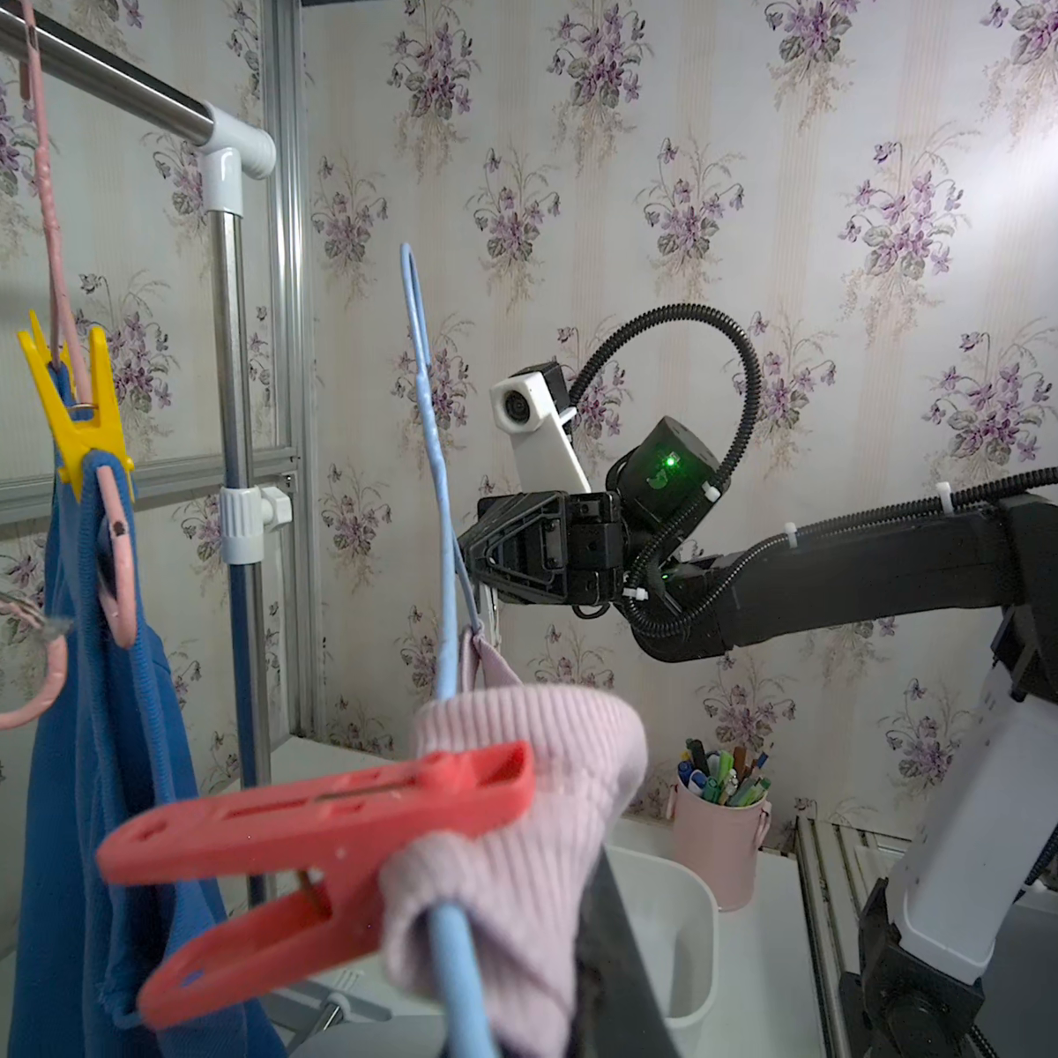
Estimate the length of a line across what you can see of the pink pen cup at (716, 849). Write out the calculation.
Actual size ≈ 8.5 cm
Endpoints: (673, 842), (756, 857)
Size in pixels = √((756 − 673)² + (857 − 842)²) = 84 px
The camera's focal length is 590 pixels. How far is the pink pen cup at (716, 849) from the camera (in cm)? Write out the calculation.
Depth = focal length × actual size / size in pixels = 590 × 8.5 / 84 = 59.7 cm
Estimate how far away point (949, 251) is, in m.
0.628
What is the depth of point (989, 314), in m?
0.627
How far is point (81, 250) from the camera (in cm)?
58.5
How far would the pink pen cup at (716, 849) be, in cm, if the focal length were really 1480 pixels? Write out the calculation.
Depth = focal length × actual size / size in pixels = 1480 × 8.5 / 84 = 149.8 cm
